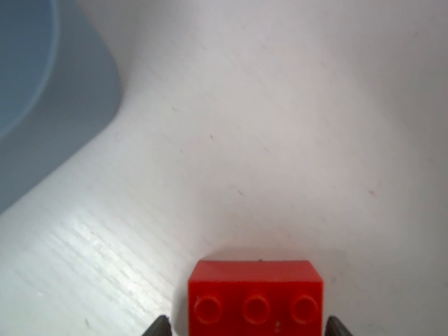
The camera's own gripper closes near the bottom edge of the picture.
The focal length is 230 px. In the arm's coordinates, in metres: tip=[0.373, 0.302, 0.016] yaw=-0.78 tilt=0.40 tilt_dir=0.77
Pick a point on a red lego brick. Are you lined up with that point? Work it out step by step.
Red lego brick: at (254, 314)
Where the gripper would land: (243, 329)
Offset right in the image: about 0.004 m
Offset up in the image: about 0.015 m
Image right, in the arm's axes = (cos(yaw), sin(yaw)) = (cos(-0.78), sin(-0.78)) = (0.711, -0.703)
Image up, in the arm's axes = (-sin(yaw), cos(yaw)) = (0.703, 0.711)
Move = offset right * image right + offset up * image up = 0.004 * (0.711, -0.703) + 0.015 * (0.703, 0.711) = (0.013, 0.008) m
New position = tip + move = (0.373, 0.302) + (0.013, 0.008) = (0.386, 0.310) m
Length of the move = sqrt(0.013^2 + 0.008^2) = 0.015 m
Lined up (within 0.02 m)? 0.015 < 0.02, so yes
